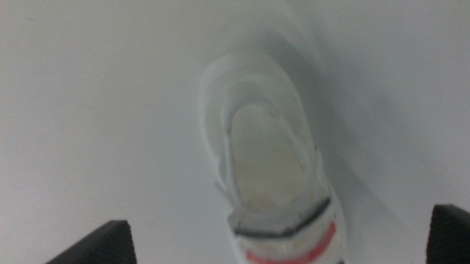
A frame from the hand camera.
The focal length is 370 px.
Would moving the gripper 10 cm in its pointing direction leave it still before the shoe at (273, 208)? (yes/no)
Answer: No.
